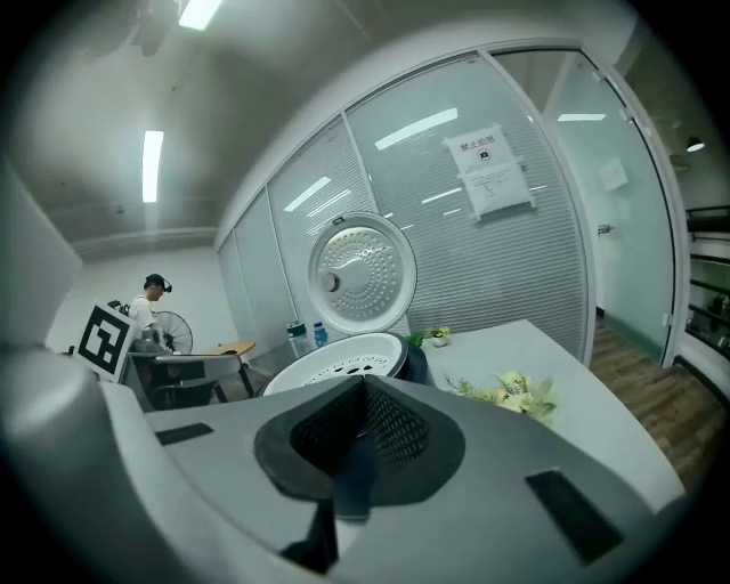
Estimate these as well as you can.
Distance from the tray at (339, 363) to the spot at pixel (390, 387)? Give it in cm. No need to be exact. Close to 27cm.
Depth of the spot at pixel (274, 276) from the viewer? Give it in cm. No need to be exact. Around 173cm.
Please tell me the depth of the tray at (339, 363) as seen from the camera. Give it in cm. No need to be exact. I'd estimate 34cm.
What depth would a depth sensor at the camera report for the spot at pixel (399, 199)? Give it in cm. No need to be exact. The depth is 93cm.
